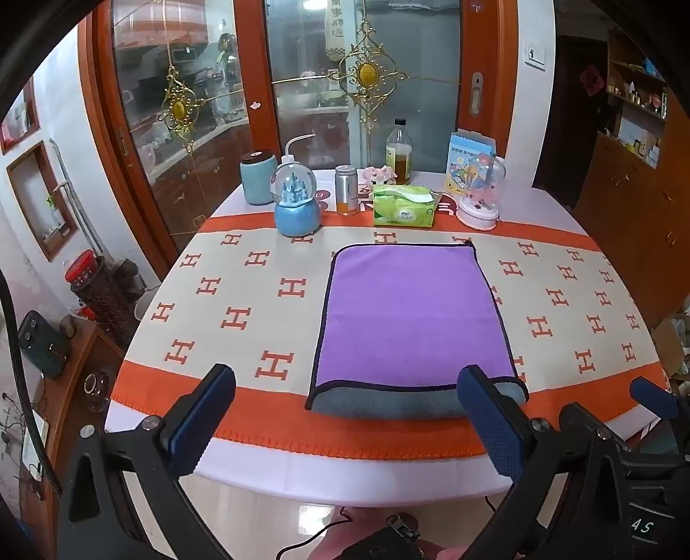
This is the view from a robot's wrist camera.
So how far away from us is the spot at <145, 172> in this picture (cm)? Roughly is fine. About 91 cm
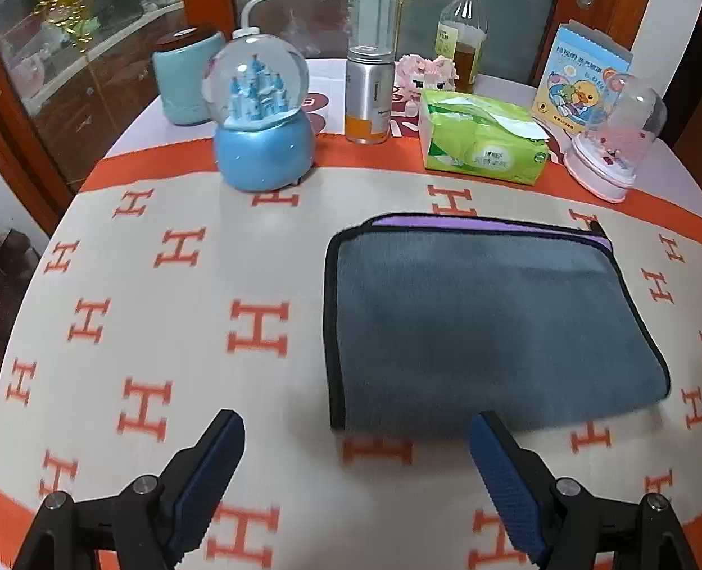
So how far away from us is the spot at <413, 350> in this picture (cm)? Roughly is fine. About 23 cm
